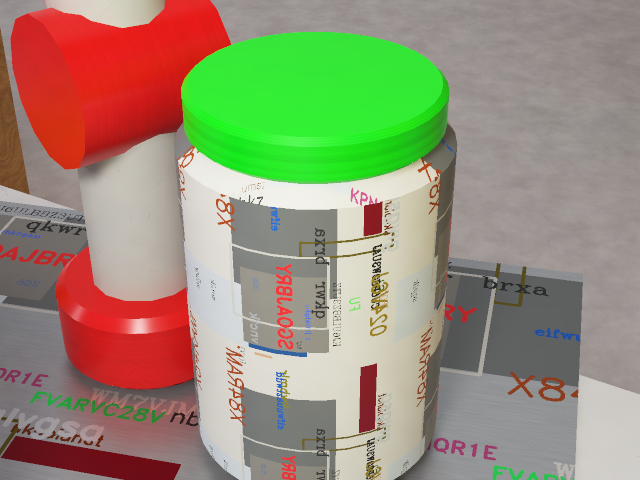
**Question:** how about the jar at 316,253, is it farther than 20 cm from the camera
True or false?
**Answer:** True.

**Question:** What's the camera's distance to pixel 592,255? A rough figure will do.
**Answer:** Measured from the camera, pixel 592,255 is 189 cm away.

**Question:** Find which of pixel 370,386 and pixel 104,285 lies farther from the camera.
**Answer:** In terms of distance to the camera, between pixel 370,386 and pixel 104,285 the larger belongs to pixel 104,285.

**Question:** What's the distance to pixel 321,396 from the camera position? A rough figure will do.
**Answer:** The estimated depth of pixel 321,396 from the camera is 33 cm.

**Question:** Pixel 71,205 or pixel 513,108, farther from camera?
**Answer:** Of pixel 71,205 and pixel 513,108, the more distant from the viewpoint is pixel 513,108.

